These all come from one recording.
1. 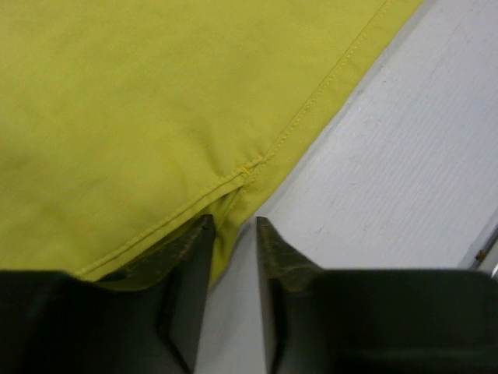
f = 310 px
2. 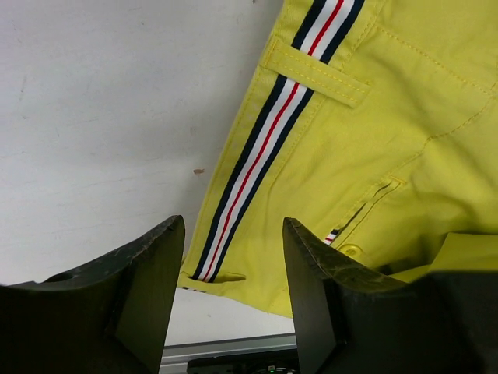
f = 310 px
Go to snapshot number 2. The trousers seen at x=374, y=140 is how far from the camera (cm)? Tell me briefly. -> The camera is 16.6 cm from the trousers seen at x=374, y=140.
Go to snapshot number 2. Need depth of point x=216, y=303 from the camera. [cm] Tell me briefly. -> The depth is 28.1 cm.
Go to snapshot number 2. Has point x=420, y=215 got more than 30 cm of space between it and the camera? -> no
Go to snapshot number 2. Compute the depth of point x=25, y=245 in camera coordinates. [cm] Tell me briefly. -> Around 23.8 cm.
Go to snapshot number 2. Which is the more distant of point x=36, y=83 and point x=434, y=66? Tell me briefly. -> I think point x=36, y=83.
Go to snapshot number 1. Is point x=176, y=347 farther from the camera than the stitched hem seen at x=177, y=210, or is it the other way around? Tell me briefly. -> It would be the stitched hem seen at x=177, y=210.
